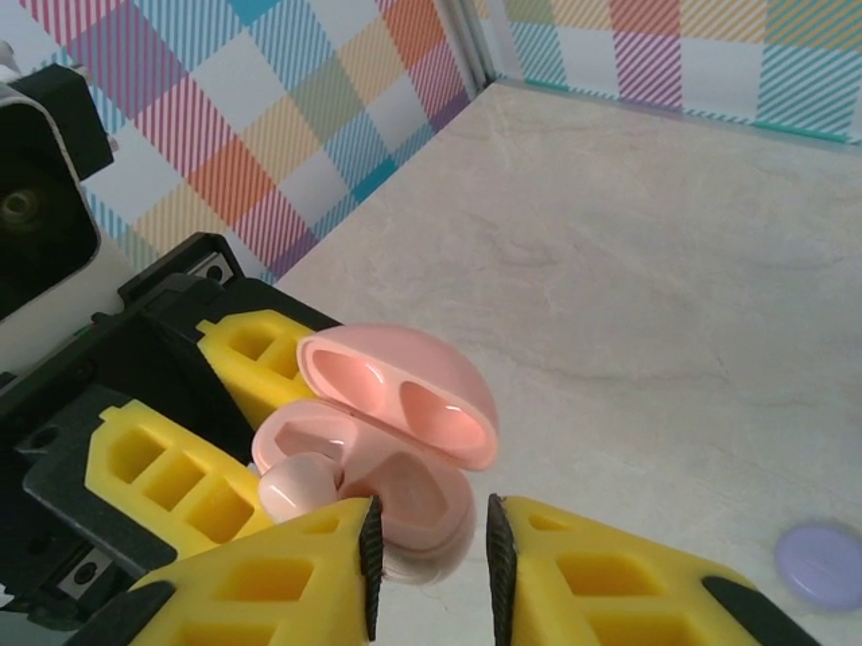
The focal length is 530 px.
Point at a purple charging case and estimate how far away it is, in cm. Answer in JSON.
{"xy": [824, 565], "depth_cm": 31.6}
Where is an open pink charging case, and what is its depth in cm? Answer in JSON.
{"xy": [391, 417], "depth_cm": 11.0}
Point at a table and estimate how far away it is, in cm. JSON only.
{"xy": [647, 268], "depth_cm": 51.2}
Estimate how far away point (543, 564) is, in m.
0.07
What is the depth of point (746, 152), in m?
0.55
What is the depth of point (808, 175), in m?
0.50
